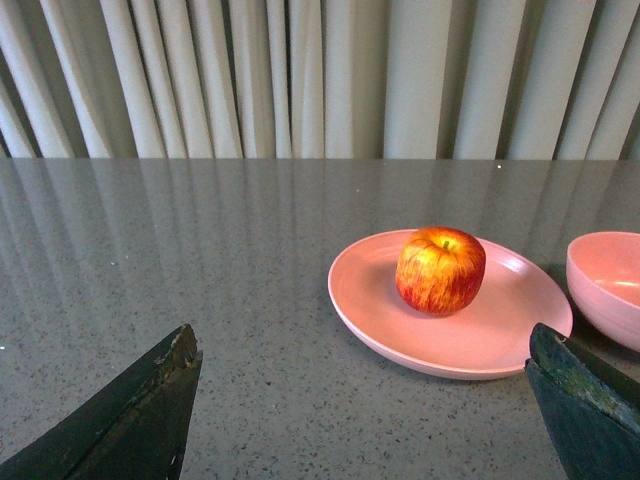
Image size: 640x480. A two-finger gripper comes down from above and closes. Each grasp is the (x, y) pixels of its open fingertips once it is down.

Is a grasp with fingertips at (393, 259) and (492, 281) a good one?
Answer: Yes

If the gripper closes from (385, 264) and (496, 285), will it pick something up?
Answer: Yes

